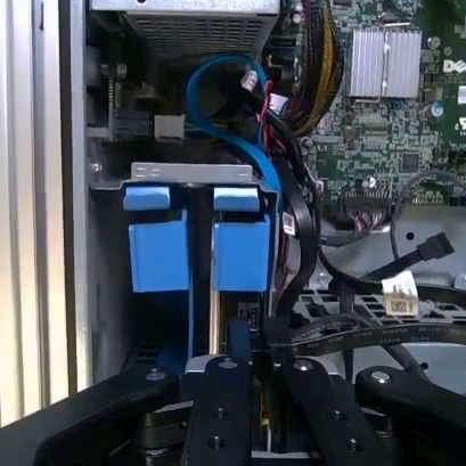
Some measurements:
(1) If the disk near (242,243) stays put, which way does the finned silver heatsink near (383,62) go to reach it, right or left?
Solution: left
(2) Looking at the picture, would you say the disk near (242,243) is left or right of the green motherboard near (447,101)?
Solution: left
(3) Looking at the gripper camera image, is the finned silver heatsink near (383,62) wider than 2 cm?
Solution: yes
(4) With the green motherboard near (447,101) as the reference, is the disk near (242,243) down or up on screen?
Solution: down
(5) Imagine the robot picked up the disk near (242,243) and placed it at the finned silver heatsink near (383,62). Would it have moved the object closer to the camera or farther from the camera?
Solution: farther
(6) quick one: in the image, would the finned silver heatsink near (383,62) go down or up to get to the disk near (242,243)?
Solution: down
